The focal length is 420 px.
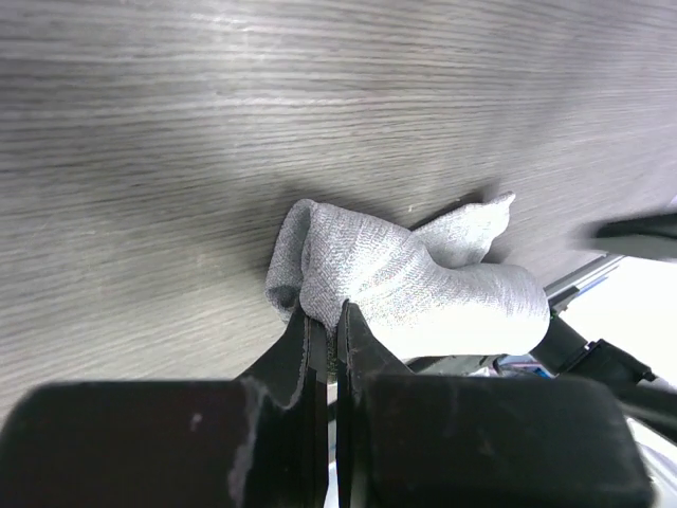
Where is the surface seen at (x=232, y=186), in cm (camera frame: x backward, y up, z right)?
(-11.7, 2.0, -3.0)

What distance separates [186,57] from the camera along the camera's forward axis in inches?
3.41

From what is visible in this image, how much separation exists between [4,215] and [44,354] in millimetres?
49

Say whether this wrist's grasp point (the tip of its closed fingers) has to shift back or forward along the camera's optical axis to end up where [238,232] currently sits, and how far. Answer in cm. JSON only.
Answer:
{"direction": "back", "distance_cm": 2.0}

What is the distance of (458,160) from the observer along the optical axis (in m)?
0.178

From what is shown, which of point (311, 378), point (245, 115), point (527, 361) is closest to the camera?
point (311, 378)

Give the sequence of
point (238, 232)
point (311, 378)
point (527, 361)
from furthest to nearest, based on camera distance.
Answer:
point (527, 361)
point (238, 232)
point (311, 378)

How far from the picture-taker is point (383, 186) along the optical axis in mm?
159

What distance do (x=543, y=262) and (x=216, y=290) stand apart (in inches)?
13.71

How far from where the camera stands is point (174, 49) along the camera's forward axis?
0.276 ft

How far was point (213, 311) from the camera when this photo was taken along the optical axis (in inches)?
5.85

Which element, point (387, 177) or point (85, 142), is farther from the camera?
point (387, 177)

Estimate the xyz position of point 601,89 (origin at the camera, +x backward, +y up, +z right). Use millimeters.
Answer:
(-216, 88, 138)

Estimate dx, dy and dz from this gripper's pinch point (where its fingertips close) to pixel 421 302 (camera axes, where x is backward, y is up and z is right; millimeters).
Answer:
(-18, 0, 36)

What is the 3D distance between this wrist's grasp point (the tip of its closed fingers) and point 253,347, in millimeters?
52

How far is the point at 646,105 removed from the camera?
272mm

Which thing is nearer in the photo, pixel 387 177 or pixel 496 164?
pixel 387 177

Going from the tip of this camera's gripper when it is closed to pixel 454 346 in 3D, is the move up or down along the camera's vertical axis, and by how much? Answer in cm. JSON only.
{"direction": "down", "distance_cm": 2.6}

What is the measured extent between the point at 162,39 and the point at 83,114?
2.2cm

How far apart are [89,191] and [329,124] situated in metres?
0.066

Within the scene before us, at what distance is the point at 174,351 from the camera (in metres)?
0.151

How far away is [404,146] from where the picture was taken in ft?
0.493

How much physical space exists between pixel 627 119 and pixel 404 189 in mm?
201

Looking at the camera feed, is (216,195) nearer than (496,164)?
Yes

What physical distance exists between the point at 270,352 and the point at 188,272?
5.0 cm

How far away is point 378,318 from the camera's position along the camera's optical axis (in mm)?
152

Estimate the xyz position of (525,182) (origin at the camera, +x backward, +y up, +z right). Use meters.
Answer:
(-0.238, 0.042, 0.107)
